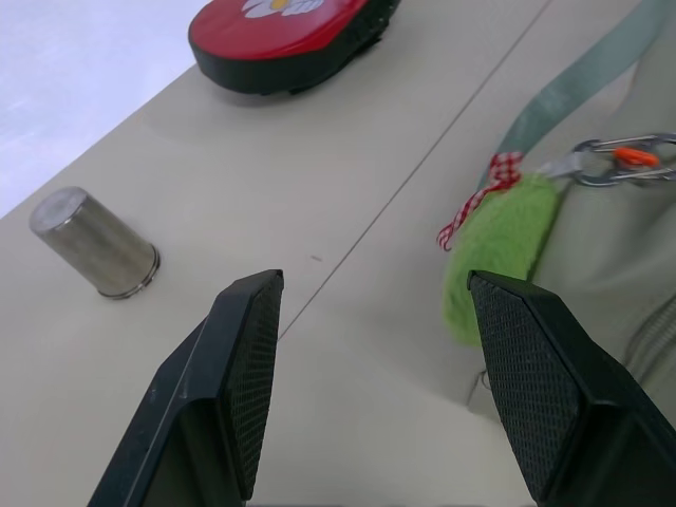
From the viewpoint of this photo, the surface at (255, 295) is 7.8 cm away.
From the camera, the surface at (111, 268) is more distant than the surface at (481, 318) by 22.8 cm.
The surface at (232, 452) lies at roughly 6.4 cm from the camera.
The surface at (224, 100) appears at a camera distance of 48.7 cm.
